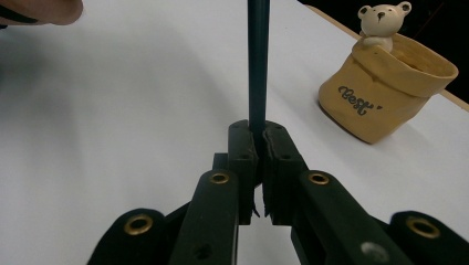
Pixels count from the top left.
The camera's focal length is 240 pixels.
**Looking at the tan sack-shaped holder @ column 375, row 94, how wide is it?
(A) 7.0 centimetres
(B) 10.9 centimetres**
A

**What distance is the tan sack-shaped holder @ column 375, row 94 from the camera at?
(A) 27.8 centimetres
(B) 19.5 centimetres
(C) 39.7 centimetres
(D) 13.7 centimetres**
B

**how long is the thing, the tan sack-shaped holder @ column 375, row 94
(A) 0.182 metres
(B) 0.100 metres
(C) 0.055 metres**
B

